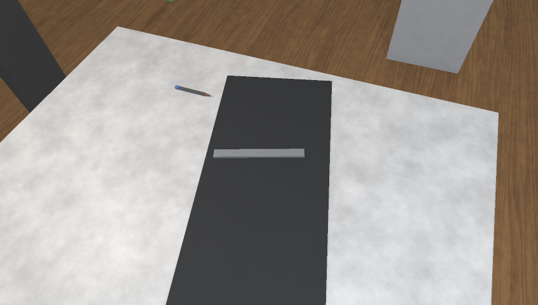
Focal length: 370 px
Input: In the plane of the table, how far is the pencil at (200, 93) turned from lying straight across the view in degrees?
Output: approximately 21 deg
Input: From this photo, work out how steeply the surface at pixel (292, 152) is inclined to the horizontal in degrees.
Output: approximately 2 deg
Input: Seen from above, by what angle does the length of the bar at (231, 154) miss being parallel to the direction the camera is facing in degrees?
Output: approximately 86 deg
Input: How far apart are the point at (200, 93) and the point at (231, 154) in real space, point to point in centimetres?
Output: approximately 20.8cm
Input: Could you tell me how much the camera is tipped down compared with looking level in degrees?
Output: approximately 54 deg
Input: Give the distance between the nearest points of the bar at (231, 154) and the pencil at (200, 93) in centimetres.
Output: approximately 16.5cm
